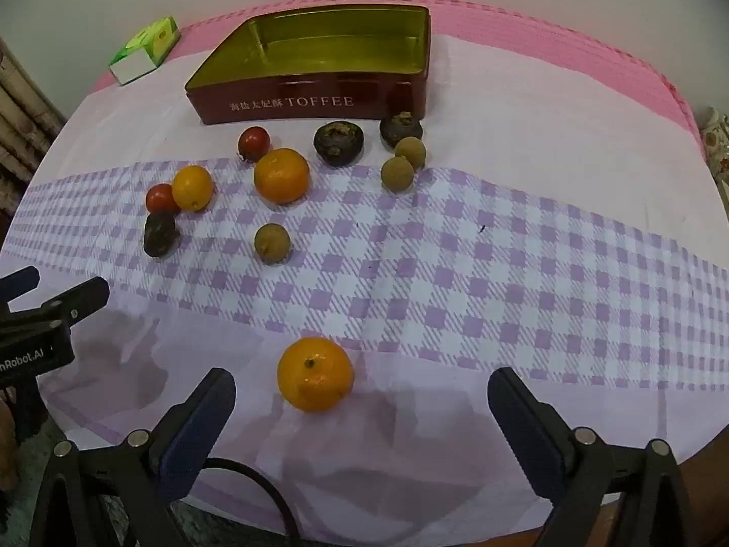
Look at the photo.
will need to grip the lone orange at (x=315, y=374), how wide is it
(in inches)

about 1.5 in

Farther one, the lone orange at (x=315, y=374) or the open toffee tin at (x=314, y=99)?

the open toffee tin

